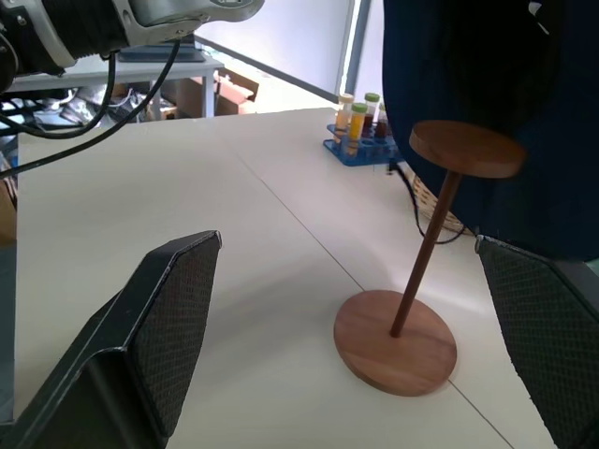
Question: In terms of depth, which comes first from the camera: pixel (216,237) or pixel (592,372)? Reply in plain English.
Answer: I'd say pixel (592,372).

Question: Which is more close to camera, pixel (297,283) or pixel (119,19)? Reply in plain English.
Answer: Pretty sure it's pixel (119,19).

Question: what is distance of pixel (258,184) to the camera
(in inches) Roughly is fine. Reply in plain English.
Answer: Depth: 26in.

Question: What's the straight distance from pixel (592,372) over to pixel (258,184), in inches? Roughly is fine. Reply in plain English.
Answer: Approximately 24in.

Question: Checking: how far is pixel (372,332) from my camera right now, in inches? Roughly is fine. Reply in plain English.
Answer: That's 16in.

